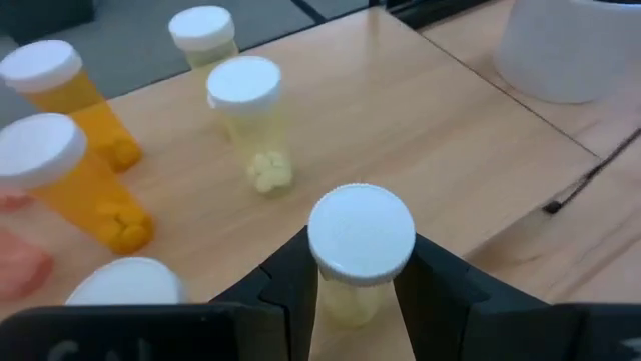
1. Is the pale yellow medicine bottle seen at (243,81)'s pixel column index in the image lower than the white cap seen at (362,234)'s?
yes
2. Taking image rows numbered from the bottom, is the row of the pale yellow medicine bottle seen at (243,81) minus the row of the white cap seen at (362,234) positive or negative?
positive
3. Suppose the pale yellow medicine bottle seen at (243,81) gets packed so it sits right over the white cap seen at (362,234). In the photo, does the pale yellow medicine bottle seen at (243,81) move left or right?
right
